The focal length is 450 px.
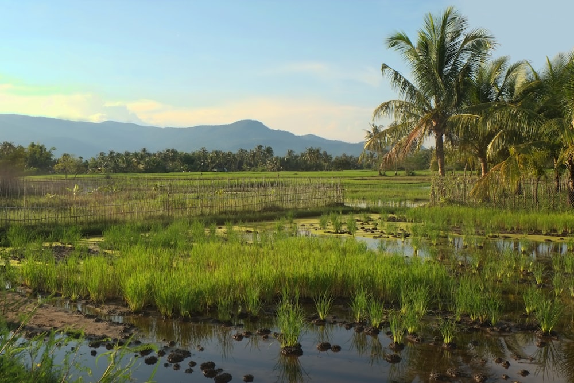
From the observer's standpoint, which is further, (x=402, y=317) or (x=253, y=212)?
(x=253, y=212)

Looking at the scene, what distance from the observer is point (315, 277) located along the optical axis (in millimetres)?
5992

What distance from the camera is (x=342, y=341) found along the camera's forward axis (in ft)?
15.5

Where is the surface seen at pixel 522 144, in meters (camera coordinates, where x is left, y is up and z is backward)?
(-6.89, 1.36, -13.27)

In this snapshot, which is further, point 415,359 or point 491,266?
point 491,266

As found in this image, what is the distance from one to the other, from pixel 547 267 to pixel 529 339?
3.62 metres

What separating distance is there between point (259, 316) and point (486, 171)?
15.4 metres

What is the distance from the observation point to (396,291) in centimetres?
579

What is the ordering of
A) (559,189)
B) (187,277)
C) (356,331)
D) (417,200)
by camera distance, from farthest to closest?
1. (417,200)
2. (559,189)
3. (187,277)
4. (356,331)

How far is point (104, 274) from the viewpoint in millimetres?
5988

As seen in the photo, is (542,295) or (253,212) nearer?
(542,295)

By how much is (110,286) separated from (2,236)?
5.37 meters

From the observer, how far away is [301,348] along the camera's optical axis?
4500mm

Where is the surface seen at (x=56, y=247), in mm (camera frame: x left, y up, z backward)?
(4609, -1125, -9078)

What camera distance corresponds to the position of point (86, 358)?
4.29 m

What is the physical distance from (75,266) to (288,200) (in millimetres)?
10399

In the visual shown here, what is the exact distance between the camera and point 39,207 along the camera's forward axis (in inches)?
435

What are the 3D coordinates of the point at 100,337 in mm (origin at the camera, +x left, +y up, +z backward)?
(1910, -1496, -4641)

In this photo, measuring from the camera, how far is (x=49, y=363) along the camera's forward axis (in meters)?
2.74

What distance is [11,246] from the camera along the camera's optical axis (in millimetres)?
8867

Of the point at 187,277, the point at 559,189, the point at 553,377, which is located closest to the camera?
the point at 553,377

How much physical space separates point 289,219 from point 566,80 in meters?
9.10

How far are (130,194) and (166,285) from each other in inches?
420
